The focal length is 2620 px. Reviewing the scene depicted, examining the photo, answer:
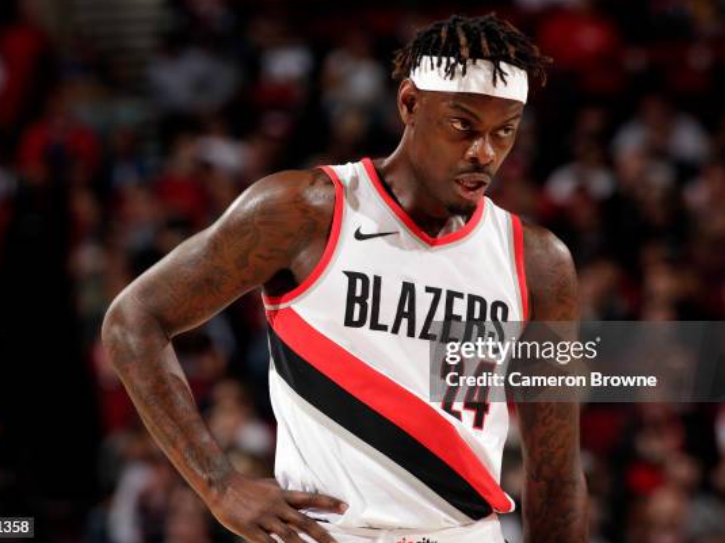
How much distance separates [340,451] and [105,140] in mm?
16303

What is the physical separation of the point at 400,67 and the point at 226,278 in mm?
895

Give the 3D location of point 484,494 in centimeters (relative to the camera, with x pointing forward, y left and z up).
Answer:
(684, -32, -58)

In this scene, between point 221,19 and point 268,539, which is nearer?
point 268,539

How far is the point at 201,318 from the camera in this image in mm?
6827

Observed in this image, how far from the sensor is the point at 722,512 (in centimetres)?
1461

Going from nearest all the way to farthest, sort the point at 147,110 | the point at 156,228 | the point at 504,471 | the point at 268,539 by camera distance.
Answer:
the point at 268,539
the point at 504,471
the point at 156,228
the point at 147,110

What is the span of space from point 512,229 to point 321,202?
0.68 metres

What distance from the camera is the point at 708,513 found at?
14.6 metres

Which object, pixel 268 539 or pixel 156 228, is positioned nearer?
pixel 268 539

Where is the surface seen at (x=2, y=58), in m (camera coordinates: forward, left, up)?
(23.52, 3.24, 1.91)

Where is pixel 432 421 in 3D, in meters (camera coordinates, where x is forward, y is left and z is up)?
(6.71, -0.18, -0.39)

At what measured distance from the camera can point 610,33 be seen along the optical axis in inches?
844

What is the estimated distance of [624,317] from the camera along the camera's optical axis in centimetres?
1625

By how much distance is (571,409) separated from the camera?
24.0ft

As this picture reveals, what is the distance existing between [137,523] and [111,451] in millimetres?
1691

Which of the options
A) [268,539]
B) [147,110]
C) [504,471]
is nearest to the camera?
[268,539]

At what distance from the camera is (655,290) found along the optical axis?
16.4m

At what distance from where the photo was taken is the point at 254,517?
20.4 ft

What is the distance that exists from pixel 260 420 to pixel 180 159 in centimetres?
452

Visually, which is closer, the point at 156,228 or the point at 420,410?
the point at 420,410

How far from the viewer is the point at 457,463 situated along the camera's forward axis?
674cm

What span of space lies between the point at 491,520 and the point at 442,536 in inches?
11.7
